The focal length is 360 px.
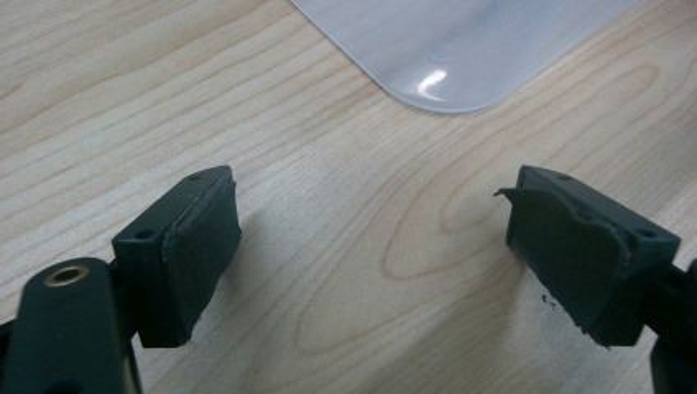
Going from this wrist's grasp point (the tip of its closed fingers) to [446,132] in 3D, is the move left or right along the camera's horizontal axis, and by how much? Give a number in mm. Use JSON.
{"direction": "right", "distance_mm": 22}

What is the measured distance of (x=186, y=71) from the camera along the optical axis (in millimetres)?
127

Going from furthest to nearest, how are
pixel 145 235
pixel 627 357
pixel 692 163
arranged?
pixel 692 163 > pixel 627 357 > pixel 145 235

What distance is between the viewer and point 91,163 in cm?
11.1

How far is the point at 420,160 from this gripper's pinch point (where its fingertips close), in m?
0.02

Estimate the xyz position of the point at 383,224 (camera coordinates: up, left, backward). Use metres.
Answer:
(-0.008, -0.011, -0.104)

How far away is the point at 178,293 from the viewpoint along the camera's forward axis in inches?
2.58

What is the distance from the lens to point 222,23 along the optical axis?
137 millimetres

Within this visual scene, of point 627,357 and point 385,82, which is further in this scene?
point 385,82

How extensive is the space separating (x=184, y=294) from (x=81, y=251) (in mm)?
55

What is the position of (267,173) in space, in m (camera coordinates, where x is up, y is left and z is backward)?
(0.007, 0.025, -0.111)

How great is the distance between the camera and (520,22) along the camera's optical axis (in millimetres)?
139

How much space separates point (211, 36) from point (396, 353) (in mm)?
127

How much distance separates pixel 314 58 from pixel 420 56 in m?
0.04

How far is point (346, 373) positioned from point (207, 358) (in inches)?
1.38

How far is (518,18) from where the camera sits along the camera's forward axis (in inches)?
5.48

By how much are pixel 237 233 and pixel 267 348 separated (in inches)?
1.23

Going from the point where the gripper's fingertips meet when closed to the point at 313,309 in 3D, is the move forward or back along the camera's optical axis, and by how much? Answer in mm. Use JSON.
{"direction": "back", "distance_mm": 18}

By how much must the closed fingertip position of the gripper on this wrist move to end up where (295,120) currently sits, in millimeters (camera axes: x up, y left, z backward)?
(32, 28, -6)

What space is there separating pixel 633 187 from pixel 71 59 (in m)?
0.20

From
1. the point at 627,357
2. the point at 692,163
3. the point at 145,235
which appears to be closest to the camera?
the point at 145,235

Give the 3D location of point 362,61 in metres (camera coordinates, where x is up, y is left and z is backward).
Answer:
(0.049, -0.006, -0.129)

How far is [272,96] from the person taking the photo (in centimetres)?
12.3

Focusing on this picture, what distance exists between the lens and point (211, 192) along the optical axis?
0.08 meters

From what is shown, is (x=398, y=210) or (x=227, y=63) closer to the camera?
(x=398, y=210)

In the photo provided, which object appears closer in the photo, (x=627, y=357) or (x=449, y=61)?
(x=627, y=357)

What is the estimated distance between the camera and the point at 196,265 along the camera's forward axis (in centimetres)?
7.2
